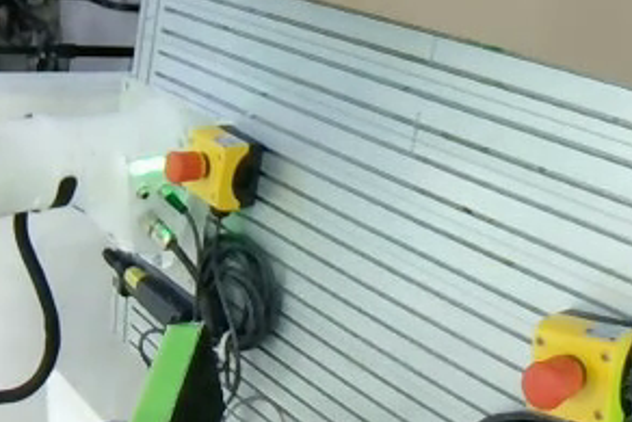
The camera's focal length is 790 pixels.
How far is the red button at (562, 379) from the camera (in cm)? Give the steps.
Real span ≈ 4.5 cm
Endpoints: (525, 391), (583, 373)
Span in the image = √((583 − 525)² + (391 − 373)²) = 61 px
Distance = focal length × real span / span in the image = 790 × 4.5 / 61 = 58.3 cm
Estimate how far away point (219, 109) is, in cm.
95.1
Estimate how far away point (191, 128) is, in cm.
98.2
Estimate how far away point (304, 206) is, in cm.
85.9
